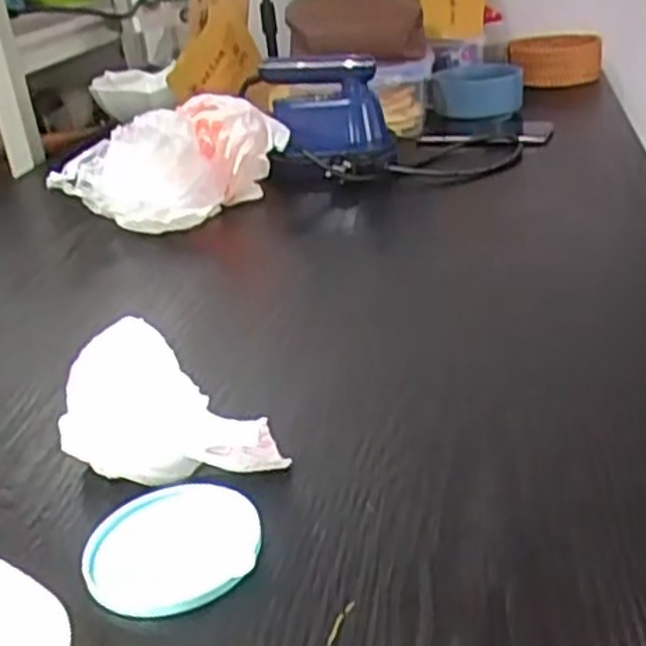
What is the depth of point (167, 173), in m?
0.768
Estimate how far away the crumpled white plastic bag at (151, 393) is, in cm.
45.7
